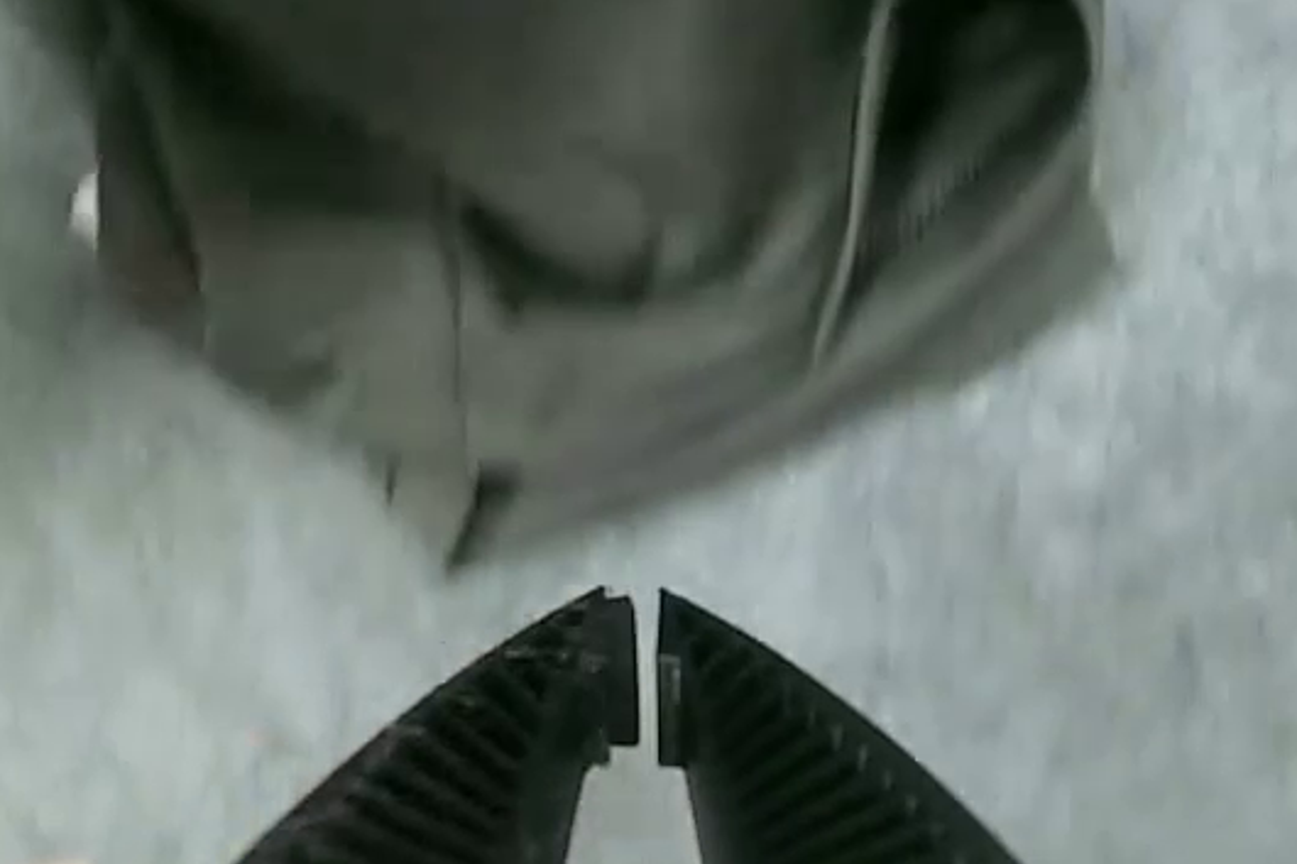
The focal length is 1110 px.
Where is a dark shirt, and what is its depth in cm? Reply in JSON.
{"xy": [598, 194], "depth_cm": 20.1}
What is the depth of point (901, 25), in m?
0.20
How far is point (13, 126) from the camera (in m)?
0.19
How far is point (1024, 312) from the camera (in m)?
0.22
